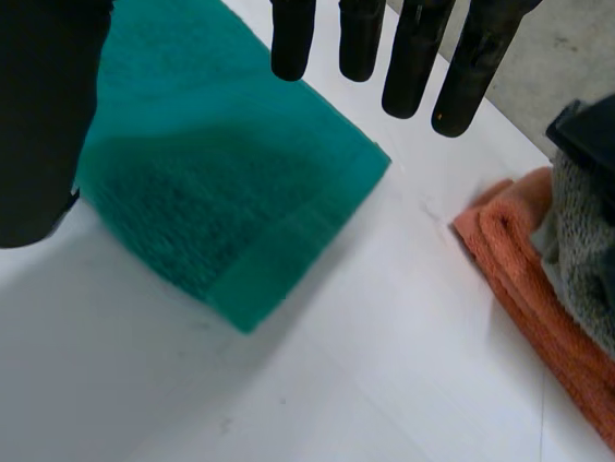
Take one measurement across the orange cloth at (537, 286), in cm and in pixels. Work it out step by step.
True size ≈ 19.7 cm
Endpoints: (497, 185), (591, 423)
Size in pixels = √((591 - 497)² + (423 - 185)²) = 256 px
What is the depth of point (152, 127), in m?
0.205
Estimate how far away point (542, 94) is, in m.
0.567
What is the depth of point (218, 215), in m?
0.192
